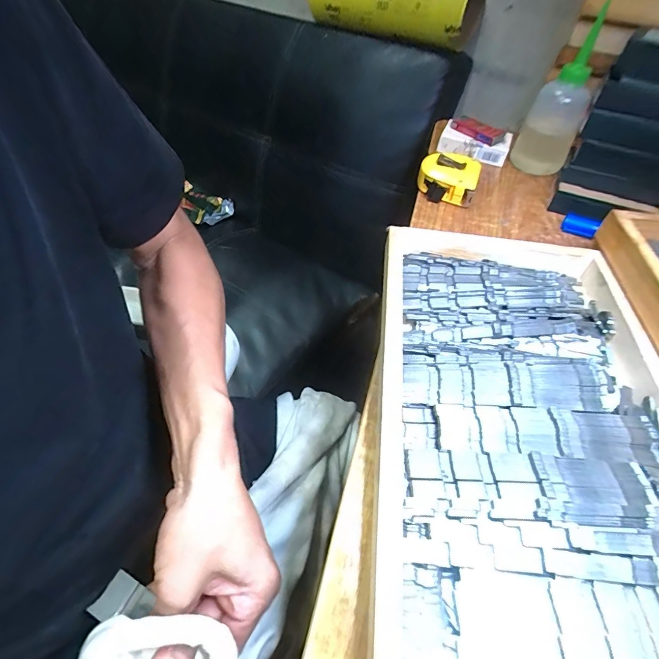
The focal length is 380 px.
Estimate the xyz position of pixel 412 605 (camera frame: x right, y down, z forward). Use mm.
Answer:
(41, 137, 188)

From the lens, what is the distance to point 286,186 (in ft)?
3.227

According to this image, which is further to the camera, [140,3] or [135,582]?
[140,3]

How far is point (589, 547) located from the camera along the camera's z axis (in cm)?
20.3

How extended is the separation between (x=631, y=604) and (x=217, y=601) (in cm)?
24.1

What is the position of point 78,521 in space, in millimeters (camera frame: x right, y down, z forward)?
(-175, 134, 263)

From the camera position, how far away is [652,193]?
444 mm

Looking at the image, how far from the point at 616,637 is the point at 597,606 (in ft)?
0.041

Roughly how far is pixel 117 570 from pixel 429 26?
90.6 centimetres

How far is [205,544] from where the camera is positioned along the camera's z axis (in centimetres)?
23.4

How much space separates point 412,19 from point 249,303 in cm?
62.2

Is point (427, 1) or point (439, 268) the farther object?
point (427, 1)

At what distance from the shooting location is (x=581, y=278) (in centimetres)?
35.6

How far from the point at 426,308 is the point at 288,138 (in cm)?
81.4

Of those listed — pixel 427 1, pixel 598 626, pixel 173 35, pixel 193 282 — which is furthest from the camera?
pixel 173 35

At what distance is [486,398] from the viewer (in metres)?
0.254

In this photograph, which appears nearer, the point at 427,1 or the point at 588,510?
the point at 588,510

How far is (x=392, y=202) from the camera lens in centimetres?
79.8

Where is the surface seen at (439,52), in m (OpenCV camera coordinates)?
(0.195, -0.493, 0.671)

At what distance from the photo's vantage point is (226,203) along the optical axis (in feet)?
3.334

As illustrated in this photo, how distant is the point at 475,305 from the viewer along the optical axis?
31.8 cm

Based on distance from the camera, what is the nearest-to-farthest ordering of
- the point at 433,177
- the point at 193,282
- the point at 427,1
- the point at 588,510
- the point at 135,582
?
the point at 588,510
the point at 135,582
the point at 193,282
the point at 433,177
the point at 427,1

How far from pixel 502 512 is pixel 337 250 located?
2.597 ft
